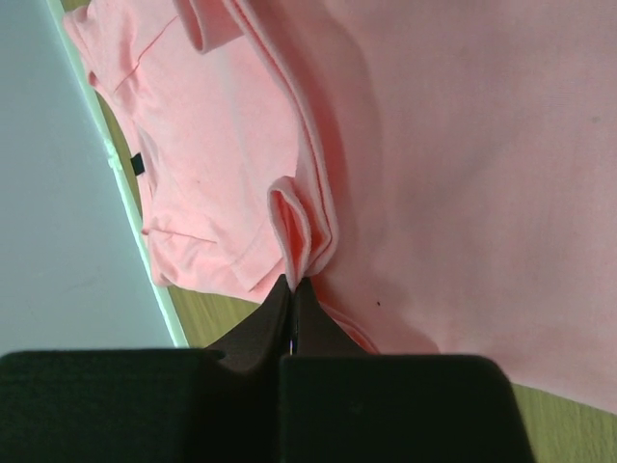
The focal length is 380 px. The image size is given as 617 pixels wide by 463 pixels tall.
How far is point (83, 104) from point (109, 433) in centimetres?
42.7

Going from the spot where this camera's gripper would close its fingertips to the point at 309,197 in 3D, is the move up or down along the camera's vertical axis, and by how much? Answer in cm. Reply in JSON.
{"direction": "up", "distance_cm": 3.2}

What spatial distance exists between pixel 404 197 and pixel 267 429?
114 millimetres

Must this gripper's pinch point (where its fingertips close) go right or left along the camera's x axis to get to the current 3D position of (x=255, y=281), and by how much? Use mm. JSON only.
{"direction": "left", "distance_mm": 31}

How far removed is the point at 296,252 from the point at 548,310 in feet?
0.314

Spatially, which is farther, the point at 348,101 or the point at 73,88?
the point at 73,88

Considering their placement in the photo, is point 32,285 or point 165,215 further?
point 32,285

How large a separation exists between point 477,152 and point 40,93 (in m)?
0.393

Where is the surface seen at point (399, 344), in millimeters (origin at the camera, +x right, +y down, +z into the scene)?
(42, 51, 177)

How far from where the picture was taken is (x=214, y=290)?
0.976 ft

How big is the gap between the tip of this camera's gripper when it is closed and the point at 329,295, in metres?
0.034

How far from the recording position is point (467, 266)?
15.0cm

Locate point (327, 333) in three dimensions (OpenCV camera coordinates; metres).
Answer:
(0.004, 0.022, 0.087)

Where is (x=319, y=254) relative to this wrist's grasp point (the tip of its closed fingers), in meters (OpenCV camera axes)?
(0.009, -0.009, 0.004)

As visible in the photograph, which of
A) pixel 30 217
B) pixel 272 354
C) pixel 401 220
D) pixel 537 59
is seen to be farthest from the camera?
pixel 30 217

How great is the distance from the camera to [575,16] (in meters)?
0.107

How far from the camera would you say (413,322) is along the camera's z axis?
0.567 ft

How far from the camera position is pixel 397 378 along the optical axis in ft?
0.106

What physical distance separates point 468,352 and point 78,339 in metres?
0.365

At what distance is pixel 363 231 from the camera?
167mm

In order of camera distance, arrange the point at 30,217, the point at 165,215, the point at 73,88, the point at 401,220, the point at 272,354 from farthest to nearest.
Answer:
the point at 73,88 > the point at 30,217 > the point at 165,215 > the point at 401,220 > the point at 272,354

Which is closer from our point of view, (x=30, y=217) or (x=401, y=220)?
(x=401, y=220)

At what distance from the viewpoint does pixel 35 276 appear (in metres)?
0.344

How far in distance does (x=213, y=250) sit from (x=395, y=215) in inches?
6.48

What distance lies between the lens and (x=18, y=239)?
1.101 ft

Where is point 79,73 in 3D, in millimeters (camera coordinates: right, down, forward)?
(-223, -157, 358)

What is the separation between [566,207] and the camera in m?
0.124
